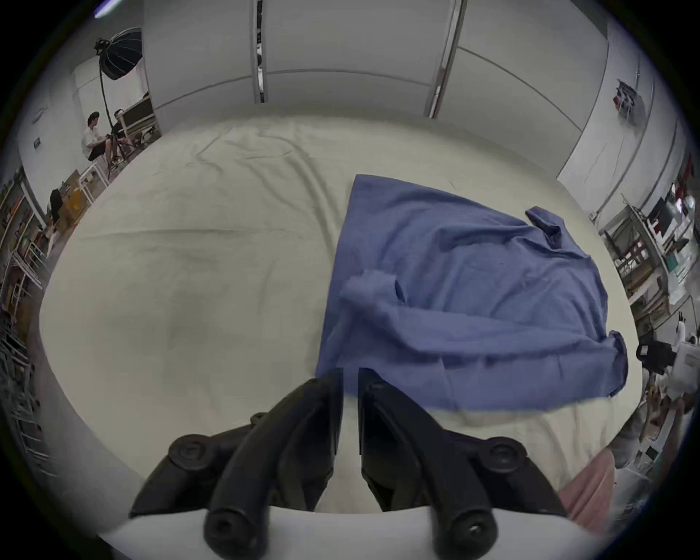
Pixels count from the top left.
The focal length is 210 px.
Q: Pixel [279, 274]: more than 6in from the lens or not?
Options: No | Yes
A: Yes
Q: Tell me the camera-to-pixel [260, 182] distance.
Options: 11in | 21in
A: 11in
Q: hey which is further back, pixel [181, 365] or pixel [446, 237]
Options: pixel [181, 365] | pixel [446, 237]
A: pixel [446, 237]
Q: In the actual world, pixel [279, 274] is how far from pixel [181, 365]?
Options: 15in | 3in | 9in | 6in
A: 6in
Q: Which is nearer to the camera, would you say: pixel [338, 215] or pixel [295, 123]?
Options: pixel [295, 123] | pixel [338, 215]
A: pixel [338, 215]
